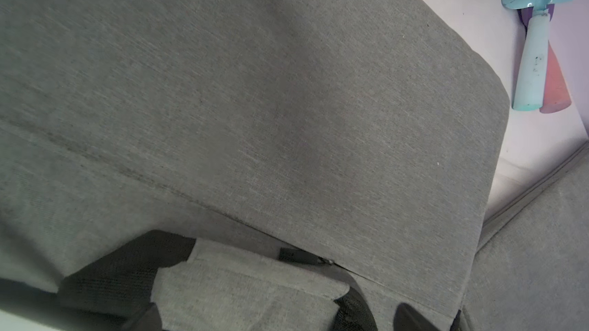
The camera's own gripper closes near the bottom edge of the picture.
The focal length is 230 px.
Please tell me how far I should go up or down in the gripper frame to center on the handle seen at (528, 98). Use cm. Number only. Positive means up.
4.9
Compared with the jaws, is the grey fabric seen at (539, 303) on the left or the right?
right
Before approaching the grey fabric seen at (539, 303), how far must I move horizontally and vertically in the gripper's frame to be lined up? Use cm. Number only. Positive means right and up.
(27.9, -13.2)
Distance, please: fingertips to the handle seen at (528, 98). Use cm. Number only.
39.3
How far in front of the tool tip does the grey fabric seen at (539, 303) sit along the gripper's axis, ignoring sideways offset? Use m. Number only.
0.107
